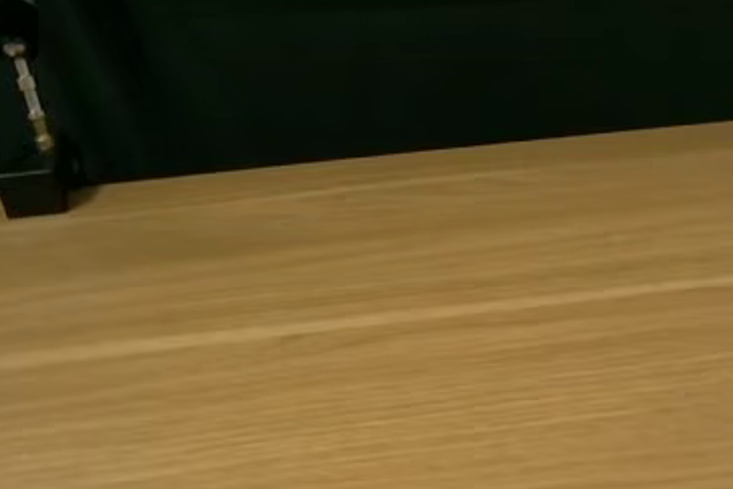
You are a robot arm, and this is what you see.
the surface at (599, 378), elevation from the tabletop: 0.000 metres.
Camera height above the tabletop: 0.235 metres.
